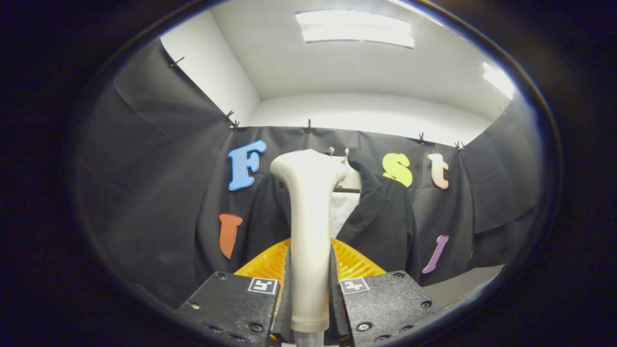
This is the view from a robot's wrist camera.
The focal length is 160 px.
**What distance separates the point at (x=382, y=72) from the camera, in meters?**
1.415 meters

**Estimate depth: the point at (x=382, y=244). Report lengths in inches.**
10.4 inches

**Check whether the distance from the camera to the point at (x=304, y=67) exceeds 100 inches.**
no

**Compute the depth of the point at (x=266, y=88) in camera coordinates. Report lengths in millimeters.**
1921 millimeters

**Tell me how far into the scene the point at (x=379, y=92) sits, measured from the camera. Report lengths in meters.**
1.747 meters

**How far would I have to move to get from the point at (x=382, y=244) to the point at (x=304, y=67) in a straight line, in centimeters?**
220.1 centimeters

